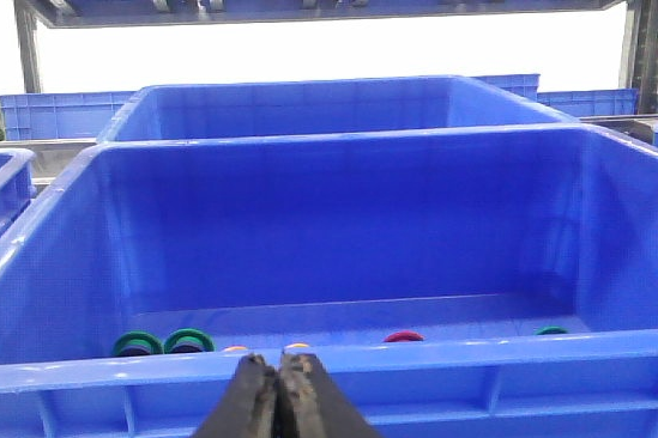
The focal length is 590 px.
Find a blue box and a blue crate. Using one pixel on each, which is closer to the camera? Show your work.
Blue box: at (475, 238), depth ~ 53.1 cm
Blue crate: at (163, 113), depth ~ 76.6 cm
Depths: 53.1 < 76.6
Answer: blue box
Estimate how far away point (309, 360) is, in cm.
11.0
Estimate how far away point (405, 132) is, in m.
0.499
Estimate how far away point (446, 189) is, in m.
0.509
